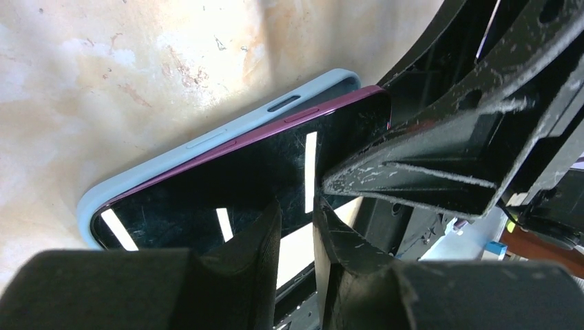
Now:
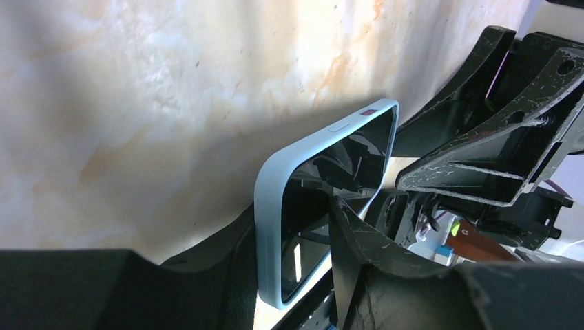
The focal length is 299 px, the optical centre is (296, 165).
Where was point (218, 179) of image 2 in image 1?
[115, 148]
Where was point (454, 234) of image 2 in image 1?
[510, 230]
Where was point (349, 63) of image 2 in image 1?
[294, 16]
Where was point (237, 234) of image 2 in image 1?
on the gripper
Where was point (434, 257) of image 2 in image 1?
[482, 254]
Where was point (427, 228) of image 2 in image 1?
[463, 221]
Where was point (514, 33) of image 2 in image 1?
out of view
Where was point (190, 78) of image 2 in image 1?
[35, 27]
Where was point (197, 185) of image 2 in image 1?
[85, 153]
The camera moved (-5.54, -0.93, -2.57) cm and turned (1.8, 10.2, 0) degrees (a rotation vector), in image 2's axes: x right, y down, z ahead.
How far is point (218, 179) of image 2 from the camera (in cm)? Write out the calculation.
In image 1: (115, 148)
Lens distortion: small
Without the rotation = (115, 148) rotated by (-1.8, -10.2, 0) degrees = (33, 156)
Shift in x = 33 - 218 = -185 px
Pixels from centre = 33 - 296 = -263 px
Depth = (focal length * move right - pixels from centre * move ahead) / shift = (299 * (-5.54) - (-263) * (-2.57)) / (-185) = (-1656.46 - 675.91) / (-185) = -2332.37 / (-185) = 12.6 cm
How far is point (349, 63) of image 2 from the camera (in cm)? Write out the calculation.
In image 1: (294, 16)
Lens distortion: small
Without the rotation = (294, 16) rotated by (-1.8, -10.2, 0) degrees = (241, 25)
Shift in x = 241 - 349 = -108 px
Pixels from centre = 241 - 296 = -55 px
Depth = (focal length * move right - pixels from centre * move ahead) / shift = (299 * (-5.54) - (-55) * (-2.57)) / (-108) = (-1656.46 - 141.35) / (-108) = -1797.81 / (-108) = 16.6 cm
